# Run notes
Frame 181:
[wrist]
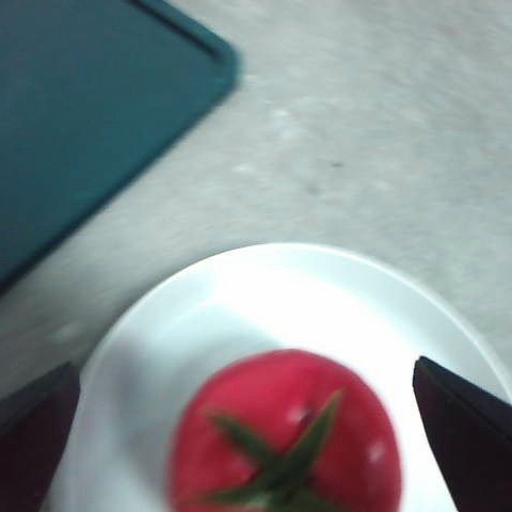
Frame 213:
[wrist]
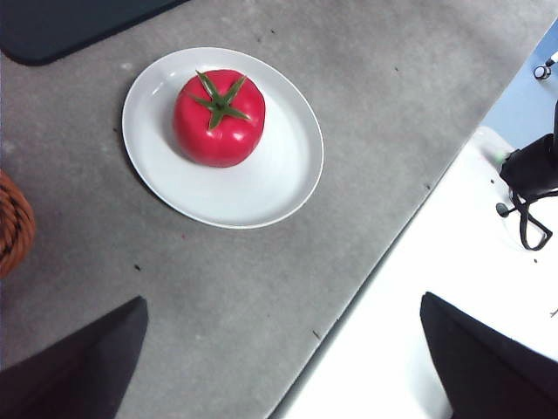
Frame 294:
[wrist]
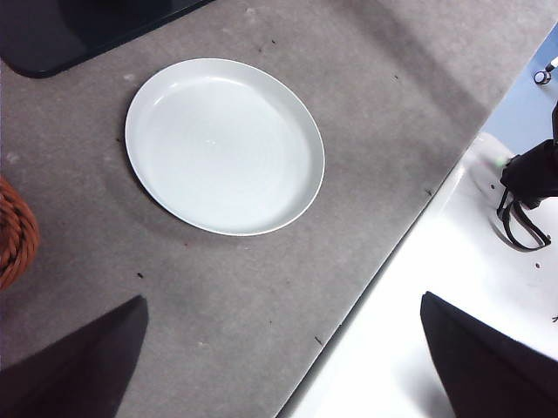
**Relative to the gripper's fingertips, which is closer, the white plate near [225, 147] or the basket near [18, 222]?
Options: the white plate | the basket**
the basket

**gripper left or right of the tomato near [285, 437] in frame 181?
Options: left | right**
left

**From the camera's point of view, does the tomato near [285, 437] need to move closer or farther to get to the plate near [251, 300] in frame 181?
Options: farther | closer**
farther

